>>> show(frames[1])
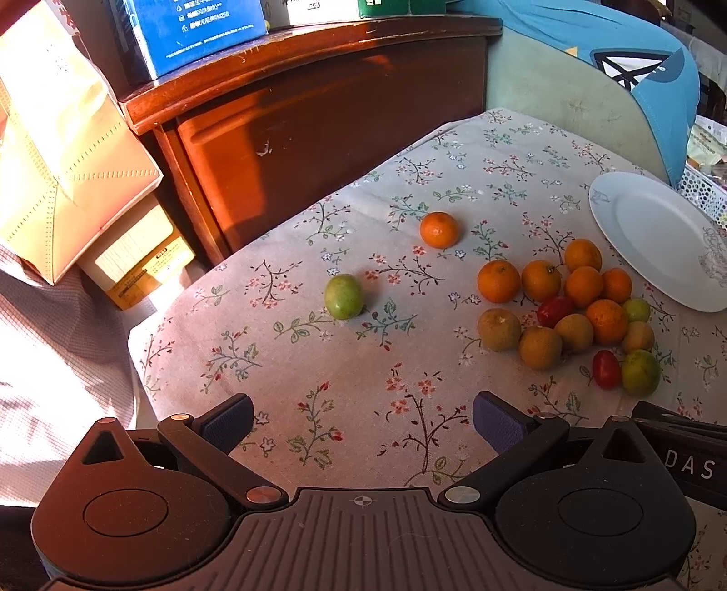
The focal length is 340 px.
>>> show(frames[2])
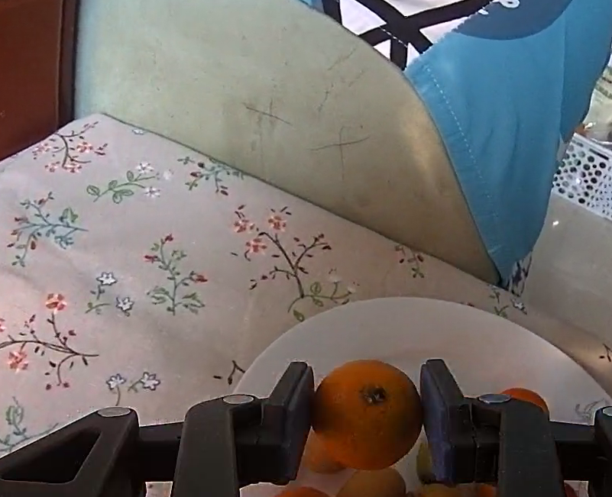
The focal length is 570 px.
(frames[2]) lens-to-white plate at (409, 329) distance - 28 cm
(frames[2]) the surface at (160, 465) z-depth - 10 cm
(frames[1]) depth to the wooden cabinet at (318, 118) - 28 cm
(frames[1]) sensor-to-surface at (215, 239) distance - 30 cm
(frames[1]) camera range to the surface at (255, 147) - 26 cm
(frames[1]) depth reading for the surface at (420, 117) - 37 cm
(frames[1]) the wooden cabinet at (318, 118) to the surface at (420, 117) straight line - 16 cm
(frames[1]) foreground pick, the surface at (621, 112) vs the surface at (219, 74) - the surface at (219, 74)
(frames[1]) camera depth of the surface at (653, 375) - 15 cm
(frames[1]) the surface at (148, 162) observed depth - 25 cm
